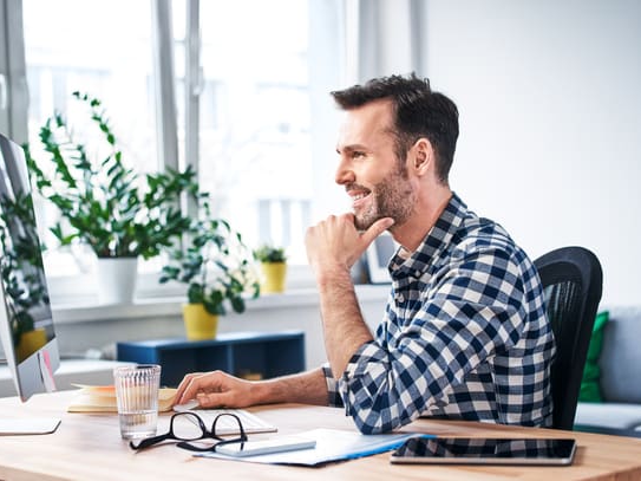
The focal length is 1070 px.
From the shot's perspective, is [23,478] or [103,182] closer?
[23,478]

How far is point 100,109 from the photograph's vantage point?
4394mm

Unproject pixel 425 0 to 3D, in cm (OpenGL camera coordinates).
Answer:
(52, 119, -530)

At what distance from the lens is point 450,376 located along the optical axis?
5.58 feet

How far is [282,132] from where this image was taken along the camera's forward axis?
5.16m

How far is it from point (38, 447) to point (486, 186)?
12.0ft

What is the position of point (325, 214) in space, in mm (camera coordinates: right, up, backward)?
(23, 129, -5315)

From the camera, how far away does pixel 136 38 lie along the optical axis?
14.8ft

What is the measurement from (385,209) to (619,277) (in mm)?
2718

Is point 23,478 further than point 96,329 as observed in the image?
No

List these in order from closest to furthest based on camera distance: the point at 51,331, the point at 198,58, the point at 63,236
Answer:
the point at 51,331 < the point at 63,236 < the point at 198,58

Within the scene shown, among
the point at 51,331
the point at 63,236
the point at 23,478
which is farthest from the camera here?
the point at 63,236

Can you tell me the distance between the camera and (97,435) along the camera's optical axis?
176 centimetres

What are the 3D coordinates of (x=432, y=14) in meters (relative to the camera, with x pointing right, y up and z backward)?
(0.55, 1.11, -5.27)

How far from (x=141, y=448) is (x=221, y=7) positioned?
3.54m

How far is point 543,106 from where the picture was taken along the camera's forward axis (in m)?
4.83

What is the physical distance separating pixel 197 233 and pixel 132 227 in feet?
1.47

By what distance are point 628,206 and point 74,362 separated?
2.37 metres

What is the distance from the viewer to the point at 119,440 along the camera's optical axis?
66.9 inches

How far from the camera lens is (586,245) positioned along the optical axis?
467 cm

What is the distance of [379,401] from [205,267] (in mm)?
2683

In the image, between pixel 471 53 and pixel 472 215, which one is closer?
pixel 472 215

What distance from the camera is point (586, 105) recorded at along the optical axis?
468 cm
